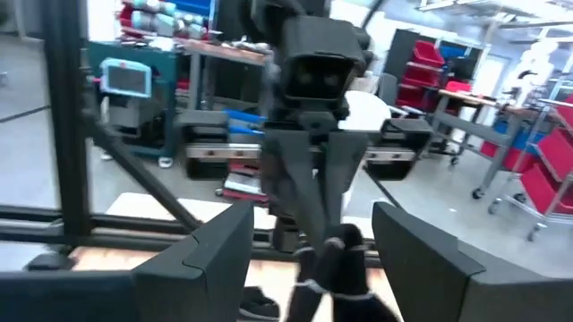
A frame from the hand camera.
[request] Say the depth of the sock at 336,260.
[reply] Approximately 13.7cm.
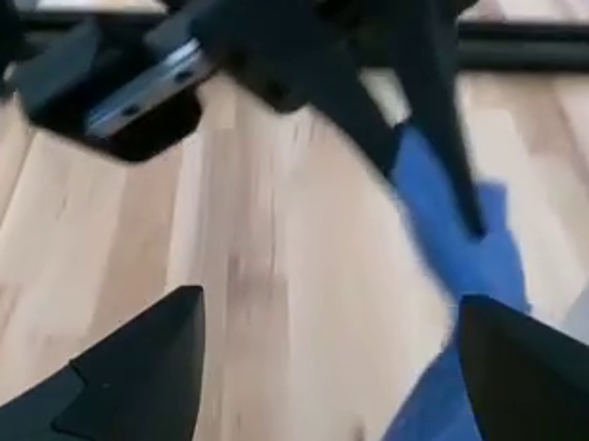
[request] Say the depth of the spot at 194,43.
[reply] Approximately 15.8cm.
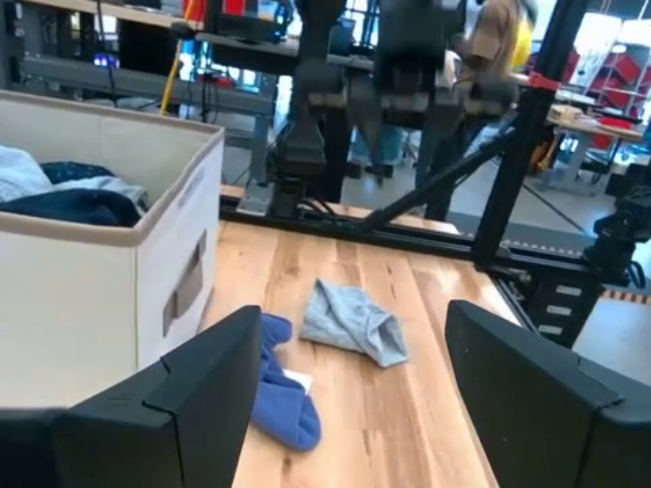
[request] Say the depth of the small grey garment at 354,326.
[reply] Approximately 51.5cm.
